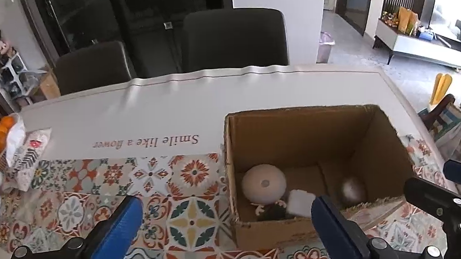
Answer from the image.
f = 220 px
How far should the jaws open to grab the egg located at 264,183? Answer: roughly 7 centimetres
Find the distance between the egg located at 264,183 and the cardboard box located at 320,146. Answer: roughly 11 centimetres
